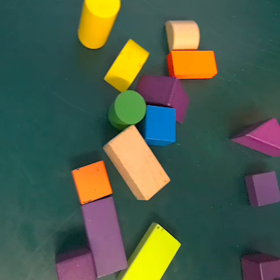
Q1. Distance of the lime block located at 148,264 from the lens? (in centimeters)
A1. 25.4

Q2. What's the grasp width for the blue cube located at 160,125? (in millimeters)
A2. 30

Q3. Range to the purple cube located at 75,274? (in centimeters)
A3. 22.6

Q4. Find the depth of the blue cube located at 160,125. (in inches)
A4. 10.3

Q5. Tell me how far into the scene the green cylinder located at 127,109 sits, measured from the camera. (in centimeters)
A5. 25.6

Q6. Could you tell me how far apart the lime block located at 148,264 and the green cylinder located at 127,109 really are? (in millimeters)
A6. 130

